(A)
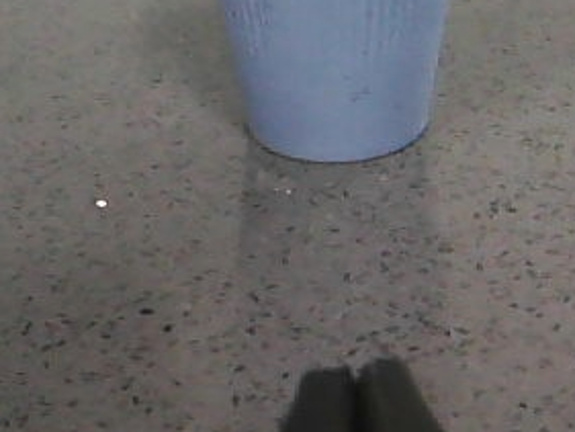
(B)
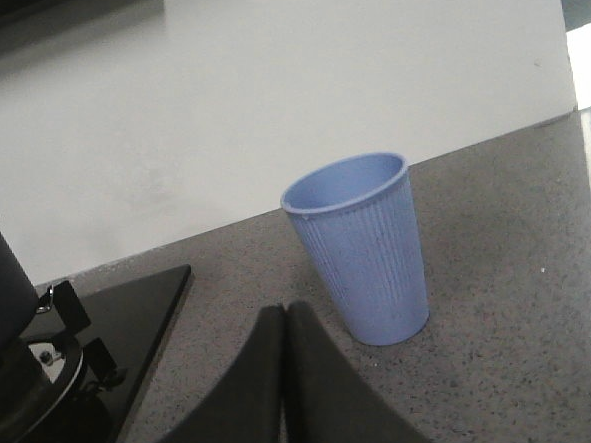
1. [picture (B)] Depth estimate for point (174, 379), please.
0.368 metres
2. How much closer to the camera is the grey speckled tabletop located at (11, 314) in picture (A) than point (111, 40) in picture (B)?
0.291 metres
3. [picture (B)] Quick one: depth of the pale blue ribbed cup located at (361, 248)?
0.283 metres
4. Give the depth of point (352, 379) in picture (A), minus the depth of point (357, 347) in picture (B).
-0.217 metres
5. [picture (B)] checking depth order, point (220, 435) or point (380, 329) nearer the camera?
point (220, 435)
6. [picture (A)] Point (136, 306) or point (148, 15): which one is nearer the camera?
point (136, 306)
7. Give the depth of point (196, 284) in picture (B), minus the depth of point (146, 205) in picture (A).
0.224 metres
